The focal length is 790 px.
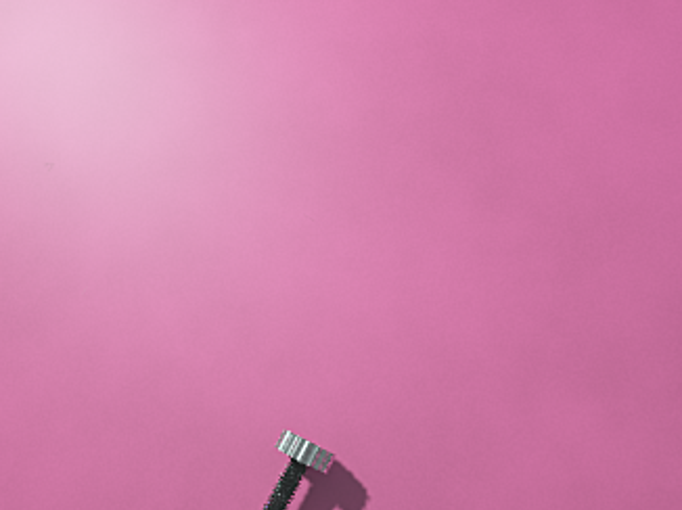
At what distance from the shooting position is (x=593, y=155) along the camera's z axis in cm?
21.2

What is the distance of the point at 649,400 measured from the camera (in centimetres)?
18.9

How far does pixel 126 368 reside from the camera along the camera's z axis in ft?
0.699

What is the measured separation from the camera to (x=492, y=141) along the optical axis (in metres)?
0.218

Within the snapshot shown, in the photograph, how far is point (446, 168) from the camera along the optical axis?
0.217m

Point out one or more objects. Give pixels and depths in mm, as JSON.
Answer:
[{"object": "bolt", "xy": [281, 496], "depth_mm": 187}]

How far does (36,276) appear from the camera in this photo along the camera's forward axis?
22.5 cm
